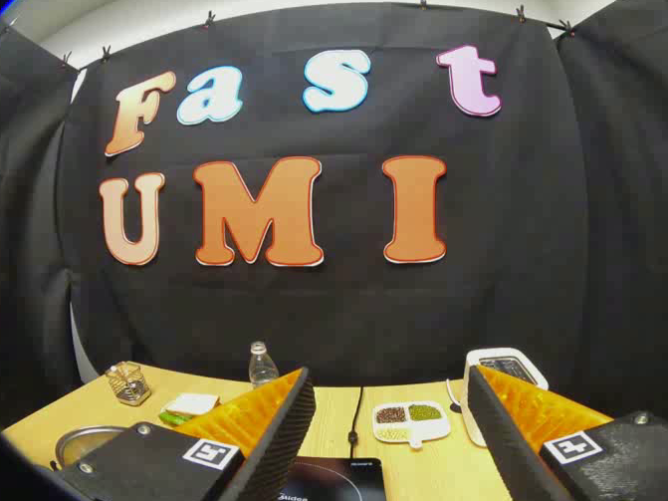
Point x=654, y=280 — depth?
Approx. 50.9 centimetres.
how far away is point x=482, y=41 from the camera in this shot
Approx. 76.0 centimetres.
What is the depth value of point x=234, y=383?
Approx. 79.6 centimetres.
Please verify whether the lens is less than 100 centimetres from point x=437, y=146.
Yes.
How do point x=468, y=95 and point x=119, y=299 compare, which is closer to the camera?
Point x=468, y=95.
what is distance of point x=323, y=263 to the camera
Approx. 82.5 centimetres.
